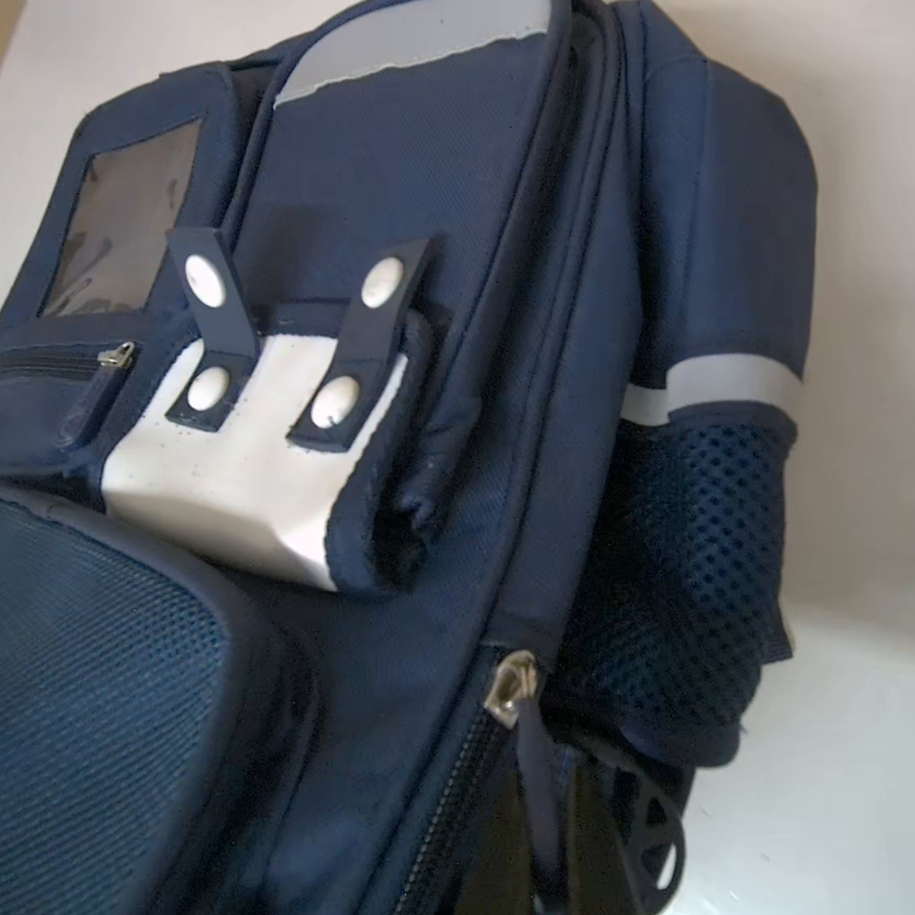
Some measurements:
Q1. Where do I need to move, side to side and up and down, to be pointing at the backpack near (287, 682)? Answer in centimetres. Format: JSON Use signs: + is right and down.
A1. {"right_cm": -5.0, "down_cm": -0.8}

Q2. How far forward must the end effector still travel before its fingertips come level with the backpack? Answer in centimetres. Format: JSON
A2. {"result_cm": 1.8}

